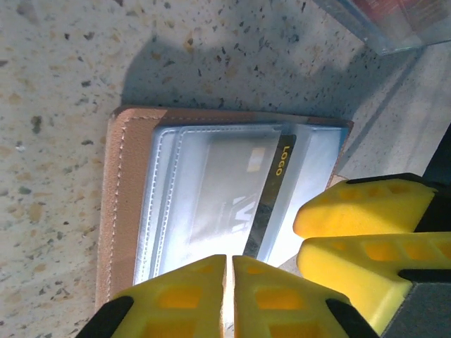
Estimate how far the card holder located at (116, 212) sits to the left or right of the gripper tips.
Approximately 0.035 m left.
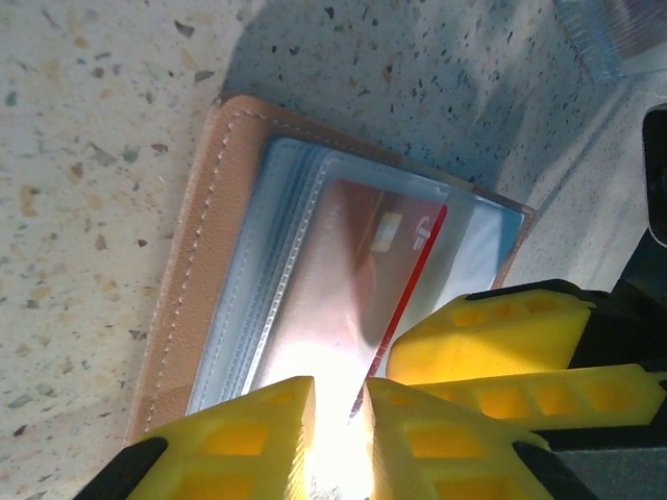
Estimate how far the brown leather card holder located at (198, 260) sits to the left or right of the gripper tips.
Approximately 0.028 m left.
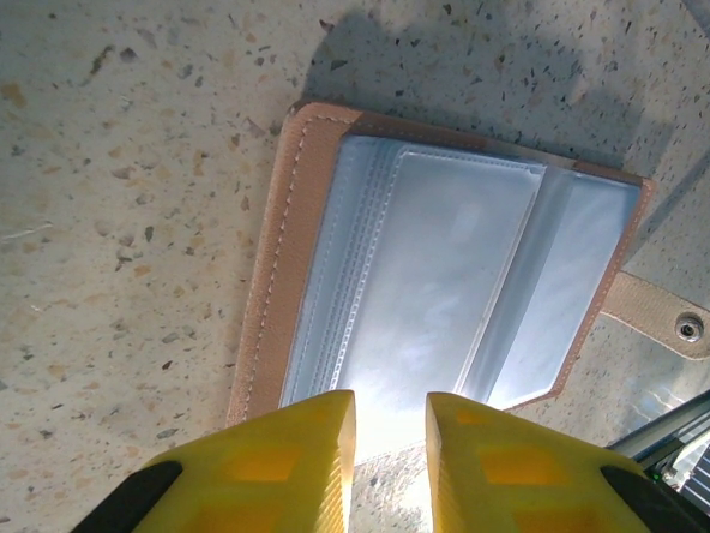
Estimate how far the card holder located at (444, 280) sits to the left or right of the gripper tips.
Approximately 0.014 m right.
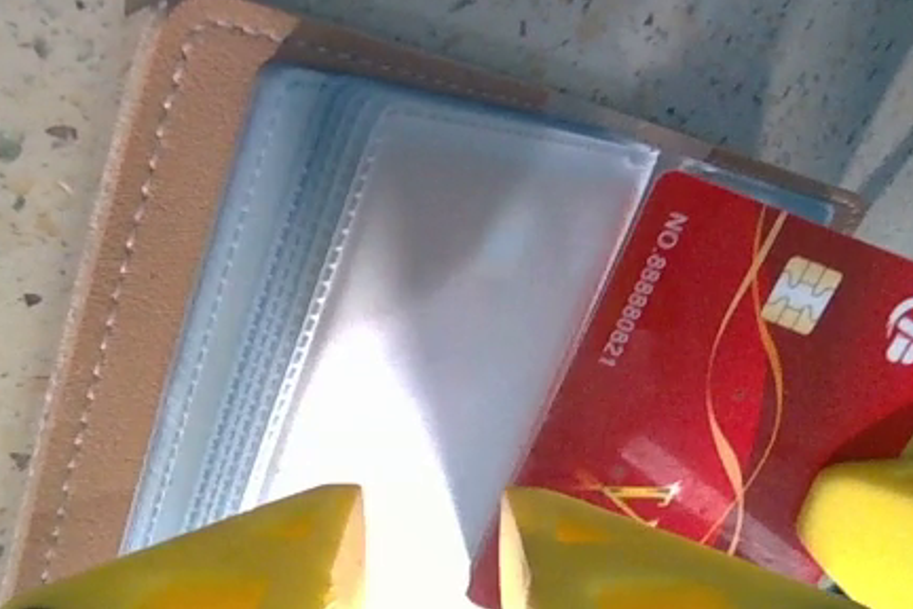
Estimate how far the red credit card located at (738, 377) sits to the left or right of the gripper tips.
Approximately 0.049 m right.
